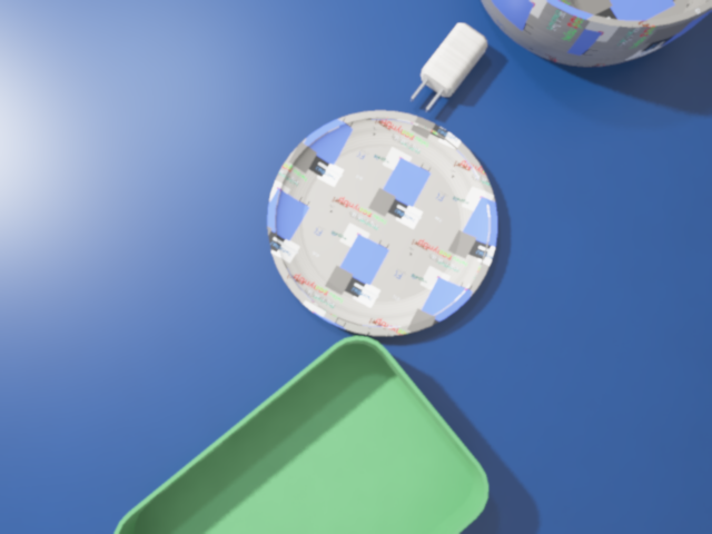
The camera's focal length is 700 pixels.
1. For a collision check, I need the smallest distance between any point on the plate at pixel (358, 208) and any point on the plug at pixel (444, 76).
7 mm
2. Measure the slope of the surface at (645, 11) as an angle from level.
0°
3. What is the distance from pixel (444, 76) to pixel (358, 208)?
107 mm
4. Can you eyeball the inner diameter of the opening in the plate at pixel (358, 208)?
144 mm
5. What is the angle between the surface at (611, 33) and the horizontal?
89°
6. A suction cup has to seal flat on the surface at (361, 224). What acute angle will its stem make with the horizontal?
90°
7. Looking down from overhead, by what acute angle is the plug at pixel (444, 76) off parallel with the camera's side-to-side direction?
53°
